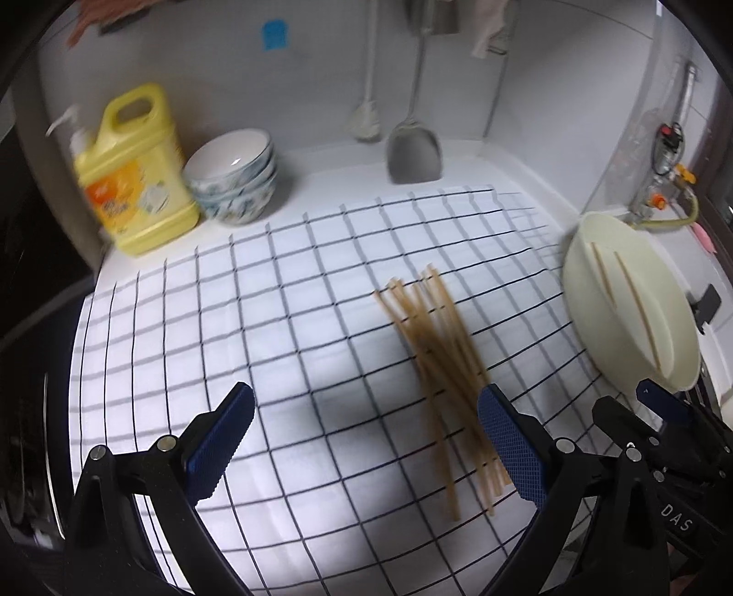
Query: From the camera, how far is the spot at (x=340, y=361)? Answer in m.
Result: Maybe 0.244m.
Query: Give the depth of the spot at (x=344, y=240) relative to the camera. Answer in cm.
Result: Somewhere near 31.9cm.
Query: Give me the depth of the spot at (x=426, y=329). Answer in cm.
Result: Roughly 26.5cm from the viewpoint.
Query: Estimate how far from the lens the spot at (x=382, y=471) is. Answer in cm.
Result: Estimated at 19.2cm.
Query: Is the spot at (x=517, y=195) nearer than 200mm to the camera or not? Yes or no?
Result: no
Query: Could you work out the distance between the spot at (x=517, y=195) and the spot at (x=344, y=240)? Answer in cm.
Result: About 31.2cm, straight-line.
